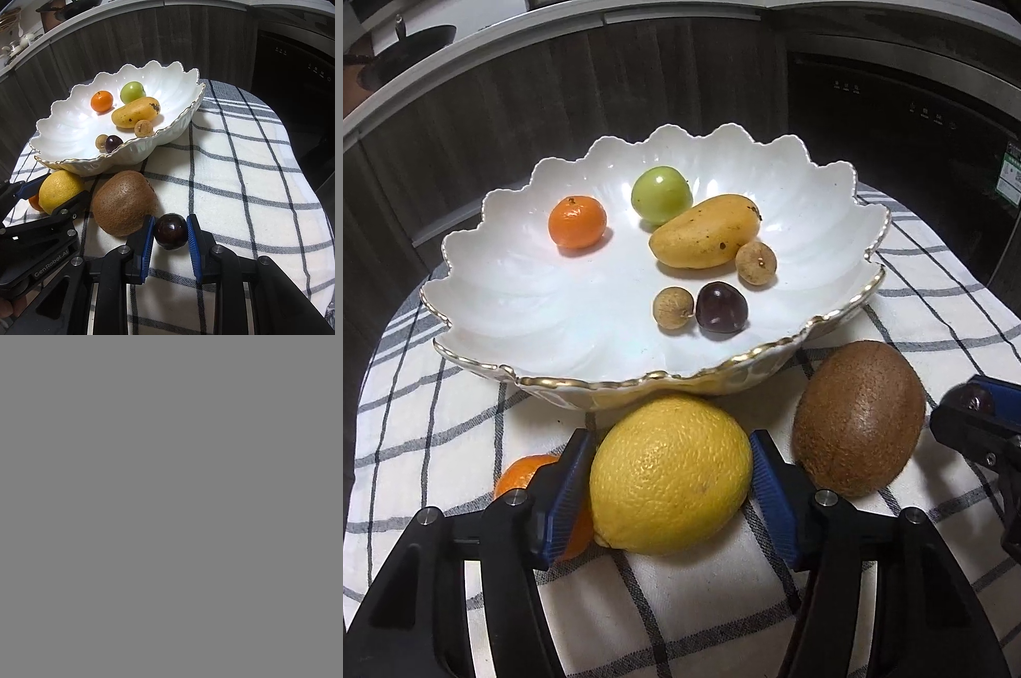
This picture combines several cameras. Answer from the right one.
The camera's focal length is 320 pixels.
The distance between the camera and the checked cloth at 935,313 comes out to 0.170 metres.
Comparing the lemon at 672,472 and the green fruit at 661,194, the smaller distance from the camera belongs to the lemon.
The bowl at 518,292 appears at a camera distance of 0.209 metres.
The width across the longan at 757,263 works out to 0.027 metres.
